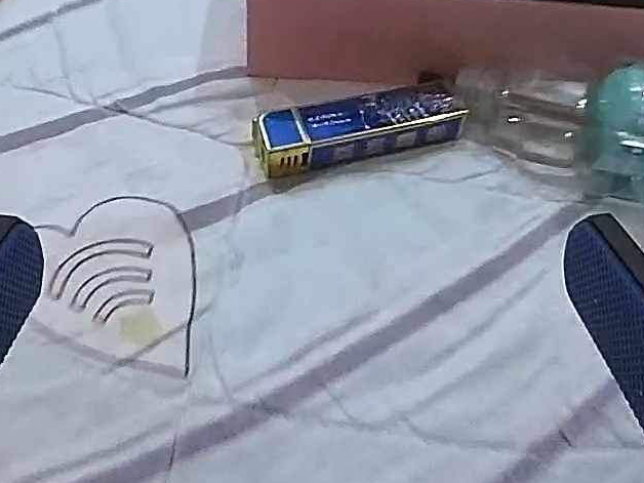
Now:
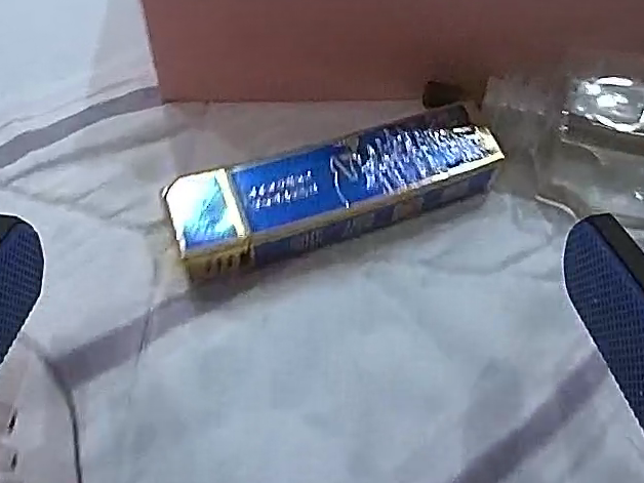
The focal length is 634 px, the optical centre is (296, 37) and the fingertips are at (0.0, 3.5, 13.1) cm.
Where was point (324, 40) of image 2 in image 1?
[358, 35]
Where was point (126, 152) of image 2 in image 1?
[225, 101]
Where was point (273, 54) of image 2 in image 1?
[324, 44]
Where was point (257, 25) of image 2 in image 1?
[317, 23]
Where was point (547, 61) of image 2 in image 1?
[500, 58]
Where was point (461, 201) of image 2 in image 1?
[438, 143]
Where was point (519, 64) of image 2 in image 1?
[482, 59]
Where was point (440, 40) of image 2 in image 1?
[431, 41]
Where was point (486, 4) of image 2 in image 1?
[460, 17]
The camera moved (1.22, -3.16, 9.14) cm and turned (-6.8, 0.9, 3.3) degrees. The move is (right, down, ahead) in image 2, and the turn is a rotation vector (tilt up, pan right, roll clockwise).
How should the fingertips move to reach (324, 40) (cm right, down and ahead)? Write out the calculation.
In image 1: (358, 35)
Lens distortion: small
Without the rotation = (358, 35) rotated by (6.8, -0.9, -3.3) degrees = (346, -44)
Disparity in y = -44 − 40 = -84 px
Pixels from centre = -44 − 37 = -81 px
Depth = (focal length × move down − pixels from centre × move ahead) / disparity = (634 × (-3.16) − (-81) × 9.14) / (-84) = (-2003.44 − (-740.34)) / (-84) = -1263.1 / (-84) = 15.0 cm
Right of the camera = (x − centre x) × depth / focal length = (324 − 296) × 15.0 / 634 = 0.7 cm
Down from the camera = (y − centre y) × depth / focal length = (40 − 37) × 15.0 / 634 = 0.1 cm
From the fingertips = (right, down, depth) − fingertips = (0.7, 0.1, 15.0) − (0.0, 3.5, 13.1) = (0.7, -3.4, 1.9) cm
Between the fingers? no
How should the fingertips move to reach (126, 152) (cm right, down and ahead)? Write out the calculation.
In image 1: (225, 101)
Lens distortion: small
Without the rotation = (225, 101) rotated by (6.8, -0.9, -3.3) degrees = (217, 30)
Disparity in y = 30 − 152 = -122 px
Pixels from centre = 30 − 37 = -7 px
Depth = (focal length × move down − pixels from centre × move ahead) / disparity = (634 × (-3.16) − (-7) × 9.14) / (-122) = (-2003.44 − (-63.98)) / (-122) = -1939.46 / (-122) = 15.9 cm
Right of the camera ≈ -4.4 cm
Down from the camera ≈ 3.0 cm
From the fingertips = (right, down, depth) − fingertips = (-4.4, 3.0, 15.9) − (0.0, 3.5, 13.1) = (-4.4, -0.5, 2.8) cm
Between the fingers? no
